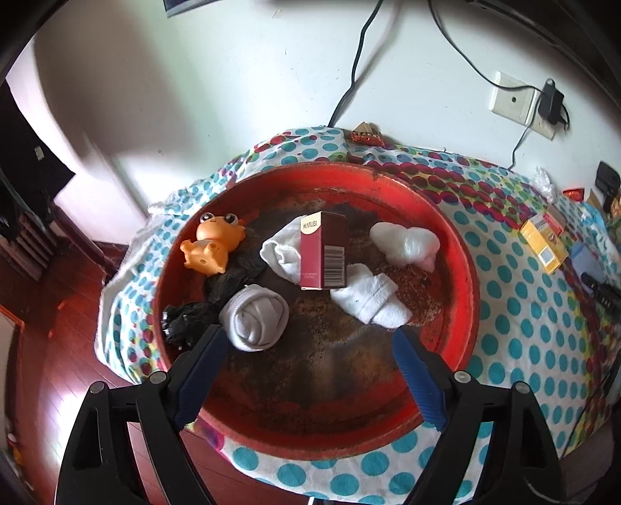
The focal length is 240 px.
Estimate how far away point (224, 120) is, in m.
0.41
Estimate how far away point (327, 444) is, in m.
0.14
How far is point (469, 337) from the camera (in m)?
0.16
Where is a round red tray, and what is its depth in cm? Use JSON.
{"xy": [328, 391], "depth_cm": 18.4}
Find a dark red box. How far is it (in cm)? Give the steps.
Position in the image: (324, 235)
Opposite edges: (323, 289), (324, 211)
Size in the image = √((324 − 323)² + (289 − 211)²) = 78 px
Real size ≈ 6.1 cm
Depth = focal length × real size / size in the image = 240 × 6.1 / 78 = 18.8 cm
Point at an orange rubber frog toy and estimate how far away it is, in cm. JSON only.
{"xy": [218, 235], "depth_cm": 23.9}
